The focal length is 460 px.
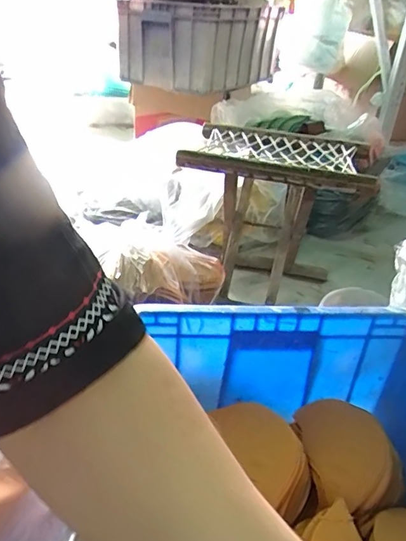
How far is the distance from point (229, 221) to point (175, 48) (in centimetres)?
71.2

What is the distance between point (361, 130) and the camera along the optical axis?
1.261 metres

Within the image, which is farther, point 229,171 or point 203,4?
point 203,4

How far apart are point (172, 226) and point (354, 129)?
1.788ft

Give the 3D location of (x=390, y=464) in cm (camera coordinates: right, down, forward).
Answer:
(20.3, 21.2, 50.3)

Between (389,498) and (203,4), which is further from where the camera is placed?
(203,4)

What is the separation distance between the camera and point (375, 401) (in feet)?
2.024

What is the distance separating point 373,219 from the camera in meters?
1.359

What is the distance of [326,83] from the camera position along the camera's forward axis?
1.779 meters

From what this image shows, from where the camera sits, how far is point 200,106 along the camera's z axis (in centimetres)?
145.4

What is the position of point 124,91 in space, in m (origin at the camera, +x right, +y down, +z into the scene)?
(-0.376, -0.844, 2.214)

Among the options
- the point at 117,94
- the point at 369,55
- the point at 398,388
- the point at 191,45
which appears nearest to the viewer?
the point at 398,388

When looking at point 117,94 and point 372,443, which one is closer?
point 372,443

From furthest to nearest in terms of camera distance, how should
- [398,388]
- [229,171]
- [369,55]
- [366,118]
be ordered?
[369,55] > [366,118] > [229,171] > [398,388]

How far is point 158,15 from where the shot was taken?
54.97 inches

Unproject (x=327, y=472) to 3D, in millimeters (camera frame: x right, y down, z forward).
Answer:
(135, 221, 498)

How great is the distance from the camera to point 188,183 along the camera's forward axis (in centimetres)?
114.9

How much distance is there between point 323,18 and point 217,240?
117.6cm

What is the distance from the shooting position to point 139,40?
4.782 feet

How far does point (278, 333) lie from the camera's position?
551 mm

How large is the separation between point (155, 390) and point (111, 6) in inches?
95.38

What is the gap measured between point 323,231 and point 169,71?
0.680 m

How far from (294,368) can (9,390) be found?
1.398ft
